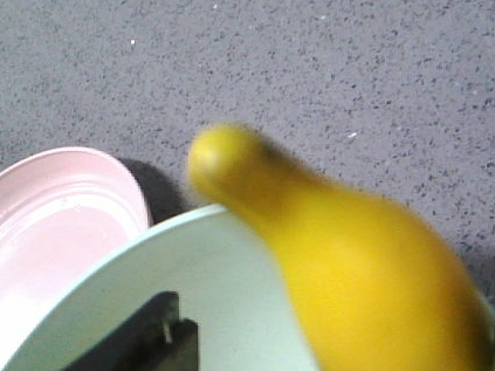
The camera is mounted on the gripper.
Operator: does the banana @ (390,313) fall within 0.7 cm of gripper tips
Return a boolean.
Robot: false
